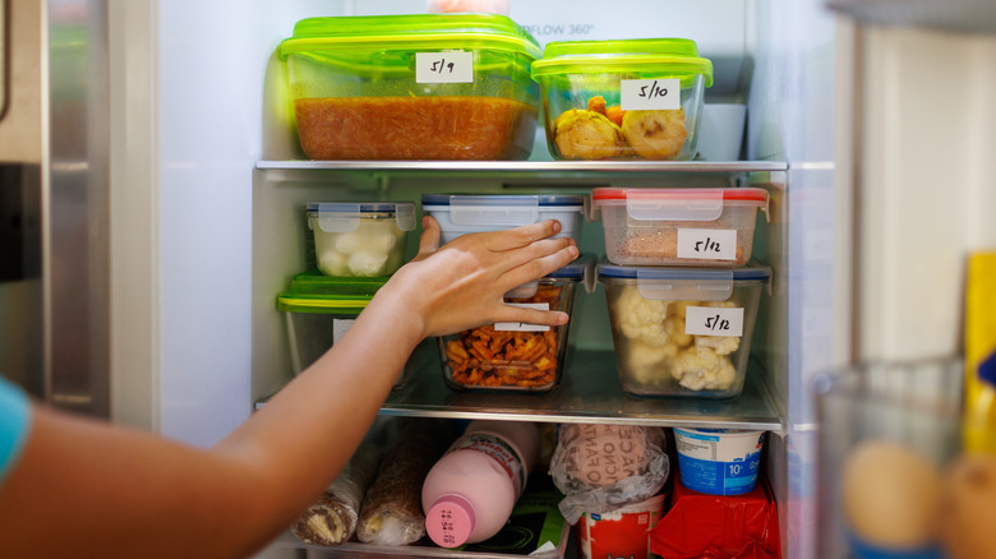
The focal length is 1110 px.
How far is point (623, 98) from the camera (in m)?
0.95
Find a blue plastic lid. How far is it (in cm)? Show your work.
Position in the image: (683, 272)
Opposite edges: (598, 272), (770, 273)
Size in pixels = sqrt((770 - 598)**2 + (273 - 272)**2) = 172 px
Actual size ~ 14.9 cm
Depth = focal length * actual size / size in pixels = 1110 * 14.9 / 172 = 96.2 cm
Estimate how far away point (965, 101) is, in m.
0.58
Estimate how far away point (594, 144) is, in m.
0.96
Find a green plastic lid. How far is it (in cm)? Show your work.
Position in the image: (410, 35)
Opposite edges: (280, 45), (530, 35)
Size in pixels = sqrt((530 - 280)**2 + (45 - 35)**2) = 250 px
Actual size ~ 22.1 cm
Depth = focal length * actual size / size in pixels = 1110 * 22.1 / 250 = 98.1 cm
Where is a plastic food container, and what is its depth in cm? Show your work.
Position in the image: (413, 86)
Opposite edges: (290, 83), (538, 91)
Size in pixels = sqrt((538 - 290)**2 + (91 - 83)**2) = 248 px
Actual size ~ 22.0 cm
Depth = focal length * actual size / size in pixels = 1110 * 22.0 / 248 = 98.5 cm
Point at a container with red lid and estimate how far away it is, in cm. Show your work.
Position in the image: (678, 225)
Opposite edges: (593, 217), (766, 215)
Size in pixels = sqrt((766 - 593)**2 + (217 - 215)**2) = 173 px
Actual size ~ 14.9 cm
Depth = focal length * actual size / size in pixels = 1110 * 14.9 / 173 = 95.6 cm
